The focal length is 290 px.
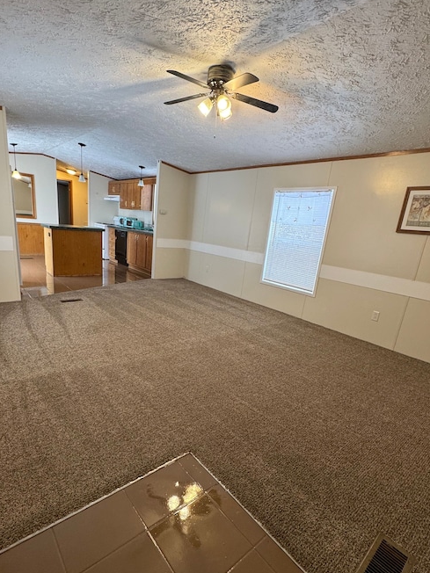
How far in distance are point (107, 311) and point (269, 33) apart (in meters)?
3.42

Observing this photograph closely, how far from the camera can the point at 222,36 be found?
7.34 ft

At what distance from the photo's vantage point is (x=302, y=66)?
2.50 metres

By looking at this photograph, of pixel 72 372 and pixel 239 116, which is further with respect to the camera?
pixel 239 116

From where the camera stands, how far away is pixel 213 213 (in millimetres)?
6124

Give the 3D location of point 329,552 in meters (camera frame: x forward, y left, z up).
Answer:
(1.25, -0.51, -1.21)

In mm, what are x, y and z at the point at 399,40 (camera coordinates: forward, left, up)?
(2040, -1177, 1557)

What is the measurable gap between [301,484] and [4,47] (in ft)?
12.9

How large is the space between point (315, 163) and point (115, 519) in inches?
185

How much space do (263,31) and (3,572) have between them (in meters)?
3.26

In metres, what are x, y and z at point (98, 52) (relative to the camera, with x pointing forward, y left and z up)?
(2.57, 0.98, 1.94)

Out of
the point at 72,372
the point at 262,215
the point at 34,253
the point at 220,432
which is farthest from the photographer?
the point at 34,253

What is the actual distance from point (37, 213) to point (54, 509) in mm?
8153

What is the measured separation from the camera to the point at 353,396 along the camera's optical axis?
254 centimetres

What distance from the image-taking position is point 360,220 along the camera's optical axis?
401 centimetres

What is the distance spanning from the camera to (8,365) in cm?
244

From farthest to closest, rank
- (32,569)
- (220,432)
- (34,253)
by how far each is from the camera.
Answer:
1. (34,253)
2. (220,432)
3. (32,569)

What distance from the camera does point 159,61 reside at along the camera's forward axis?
2.70m

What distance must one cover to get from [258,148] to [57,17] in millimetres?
2950

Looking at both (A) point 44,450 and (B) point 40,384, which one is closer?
(A) point 44,450

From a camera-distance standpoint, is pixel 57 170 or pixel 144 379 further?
pixel 57 170

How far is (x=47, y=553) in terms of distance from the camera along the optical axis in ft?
3.61

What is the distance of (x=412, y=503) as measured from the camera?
5.10 feet
